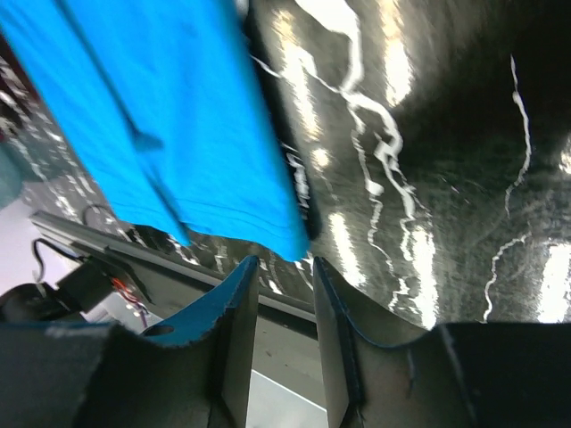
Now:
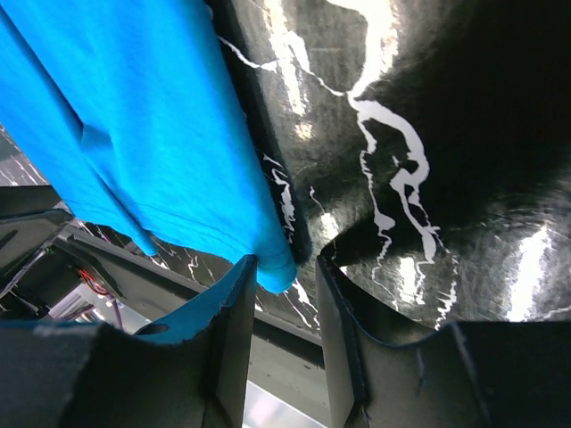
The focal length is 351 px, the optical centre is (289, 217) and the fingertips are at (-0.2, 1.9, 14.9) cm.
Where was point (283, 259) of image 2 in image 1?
[298, 230]
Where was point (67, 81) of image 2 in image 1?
[130, 97]
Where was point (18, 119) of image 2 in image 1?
[82, 134]
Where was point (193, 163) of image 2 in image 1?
[227, 155]
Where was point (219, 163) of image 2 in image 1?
[249, 151]
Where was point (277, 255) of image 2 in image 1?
[293, 226]
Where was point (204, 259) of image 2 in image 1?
[231, 248]
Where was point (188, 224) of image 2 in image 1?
[220, 211]
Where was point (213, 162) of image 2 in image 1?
[244, 151]
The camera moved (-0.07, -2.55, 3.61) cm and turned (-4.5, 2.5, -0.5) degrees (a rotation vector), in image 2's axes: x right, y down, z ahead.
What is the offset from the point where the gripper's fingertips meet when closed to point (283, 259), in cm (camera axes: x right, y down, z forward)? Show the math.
In image 1: (298, 230)
Lens distortion: small
With the camera's turn undone = (298, 230) rotated by (4.5, -2.5, 0.5) degrees = (283, 202)
Parallax in y = 202 - 259 = -57 px
Pixels from centre = 202 - 217 = -15 px
Depth = (focal length * move down - pixels from centre * move ahead) / parallax = (351 * (-2.55) - (-15) * 3.61) / (-57) = (-895.05 - (-54.15)) / (-57) = -840.9 / (-57) = 14.8 cm
Right of the camera = (x - centre x) * depth / focal length = (283 - 289) * 14.8 / 351 = -0.3 cm
Down from the camera = (y - centre y) * depth / focal length = (259 - 217) * 14.8 / 351 = 1.8 cm
Offset = (right, down, depth) - fingertips = (-0.3, 1.8, 14.8) - (-0.2, 1.9, 14.9) = (-0.1, -0.1, -0.1) cm
Would the fingertips close on that exact spot? yes
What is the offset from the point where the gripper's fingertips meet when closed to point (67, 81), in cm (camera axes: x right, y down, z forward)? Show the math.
In image 1: (130, 97)
Lens distortion: small
With the camera's turn undone = (130, 97) rotated by (4.5, -2.5, 0.5) degrees = (107, 61)
Parallax in x = 107 - 67 = 40 px
Pixels from centre = 107 - 289 = -182 px
Depth = (focal length * move right - pixels from centre * move ahead) / parallax = (351 * (-0.07) - (-182) * 3.61) / 40 = (-24.57 - (-657.02)) / 40 = 632.45 / 40 = 15.8 cm
Right of the camera = (x - centre x) * depth / focal length = (67 - 289) * 15.8 / 351 = -10.0 cm
Down from the camera = (y - centre y) * depth / focal length = (81 - 217) * 15.8 / 351 = -6.1 cm
Offset = (right, down, depth) - fingertips = (-10.0, -6.1, 15.8) - (-0.2, 1.9, 14.9) = (-9.8, -8.0, 0.9) cm
Would the fingertips close on that exact spot? no
